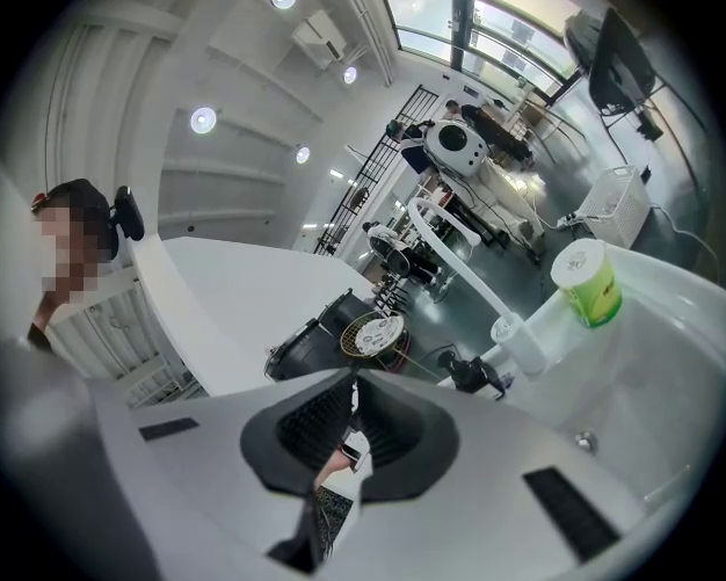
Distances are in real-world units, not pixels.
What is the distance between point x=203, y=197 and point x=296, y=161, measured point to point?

3.33 m

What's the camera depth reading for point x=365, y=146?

5.20 m

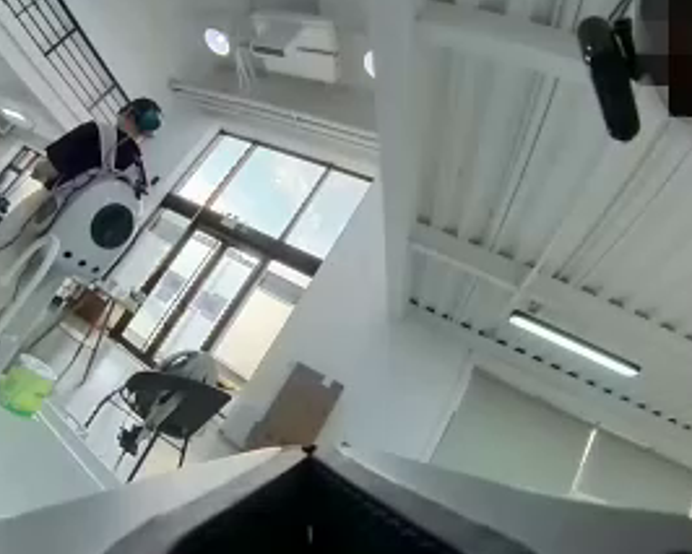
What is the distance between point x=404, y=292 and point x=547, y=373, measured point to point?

2.05 m

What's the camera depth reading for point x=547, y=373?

4.51 m

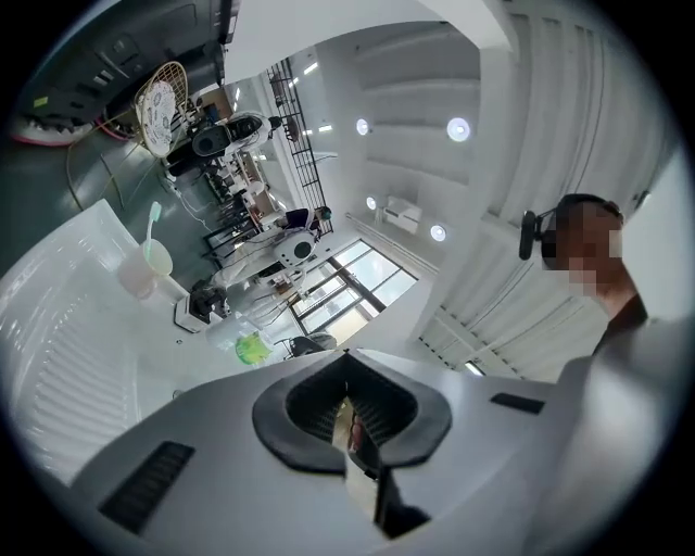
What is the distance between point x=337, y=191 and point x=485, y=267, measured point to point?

6.56 m

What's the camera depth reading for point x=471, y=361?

2.38 m

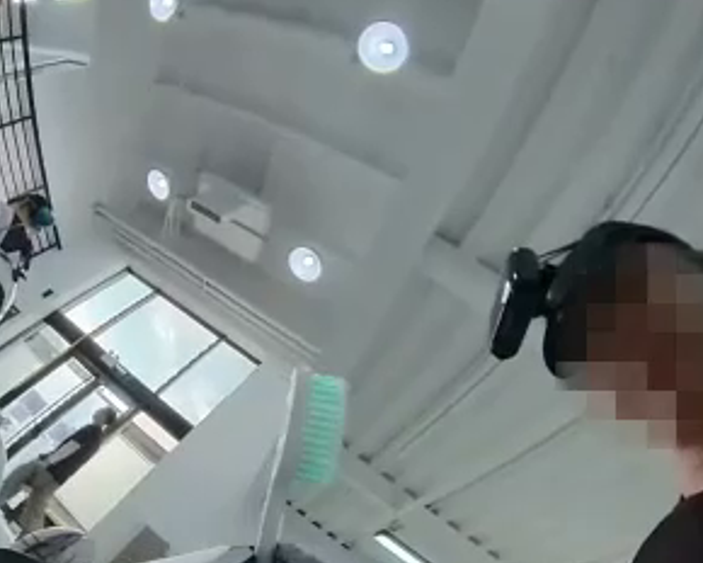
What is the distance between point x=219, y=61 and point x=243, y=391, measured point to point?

5.08 m

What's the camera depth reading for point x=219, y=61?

5.25 m

